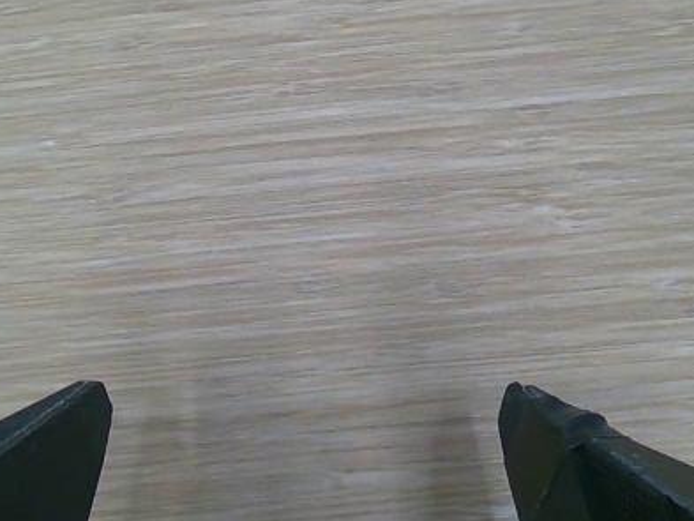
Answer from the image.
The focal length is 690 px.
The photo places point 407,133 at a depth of 8.6 in.
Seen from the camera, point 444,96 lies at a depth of 8.8 in.
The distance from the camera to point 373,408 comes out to 7.1 in.
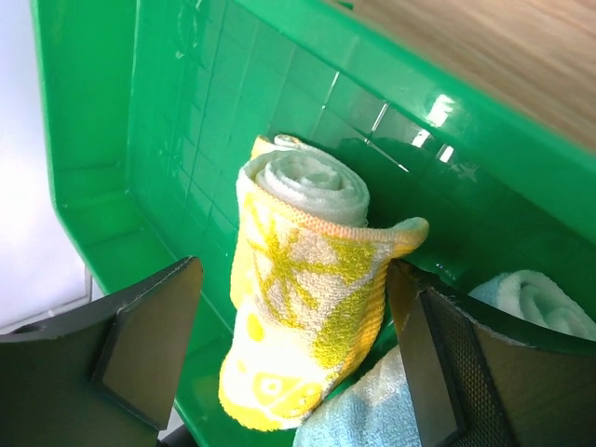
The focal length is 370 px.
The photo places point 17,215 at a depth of 14.7 in.
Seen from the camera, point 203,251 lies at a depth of 10.2 in.
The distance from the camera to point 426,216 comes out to 5.4 in.
